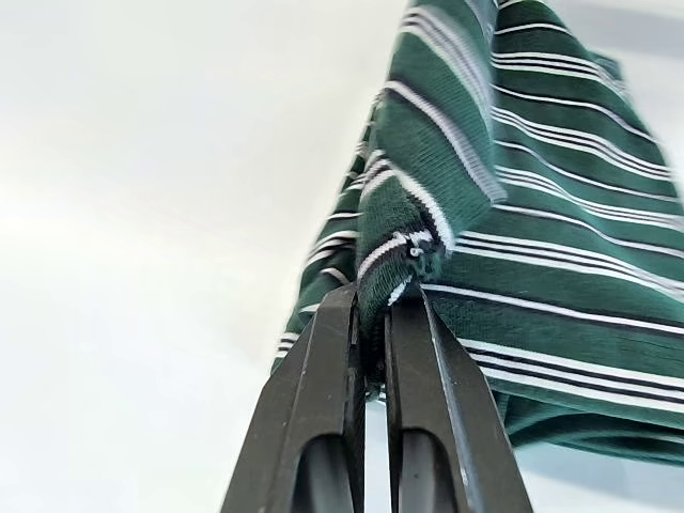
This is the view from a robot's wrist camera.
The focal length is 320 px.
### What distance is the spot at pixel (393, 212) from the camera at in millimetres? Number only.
76

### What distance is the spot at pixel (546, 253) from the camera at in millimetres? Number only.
104

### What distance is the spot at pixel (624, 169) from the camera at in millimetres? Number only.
158

